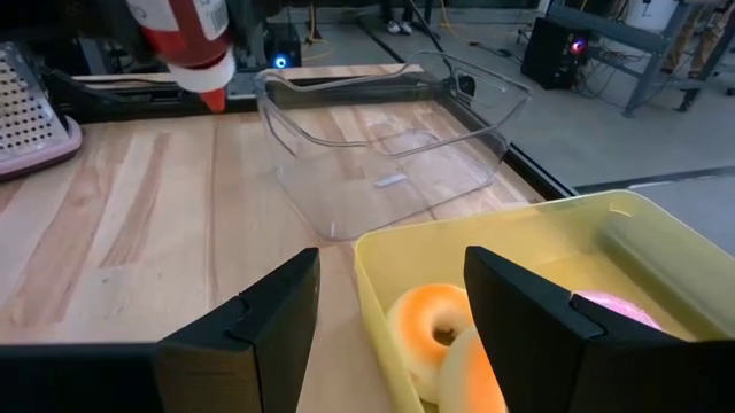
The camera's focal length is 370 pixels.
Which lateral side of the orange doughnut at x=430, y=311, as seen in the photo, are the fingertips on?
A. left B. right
A. left
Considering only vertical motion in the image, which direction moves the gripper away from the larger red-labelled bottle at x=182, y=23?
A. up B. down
B. down
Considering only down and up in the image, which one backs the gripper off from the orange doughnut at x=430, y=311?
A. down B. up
B. up
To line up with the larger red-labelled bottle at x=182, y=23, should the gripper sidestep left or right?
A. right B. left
B. left
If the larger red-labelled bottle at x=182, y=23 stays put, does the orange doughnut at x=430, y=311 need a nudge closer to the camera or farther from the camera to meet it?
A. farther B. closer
B. closer
